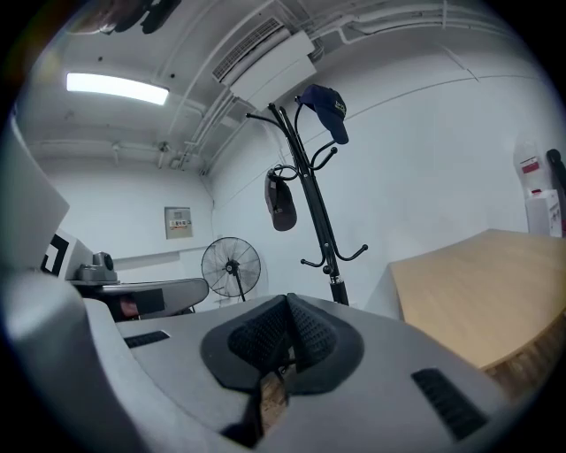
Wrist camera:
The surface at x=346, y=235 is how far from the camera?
1.262 m, roughly.

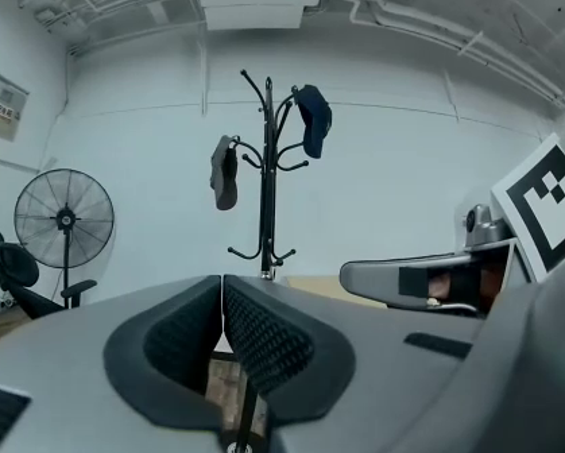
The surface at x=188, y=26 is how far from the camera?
1.378 m, roughly.

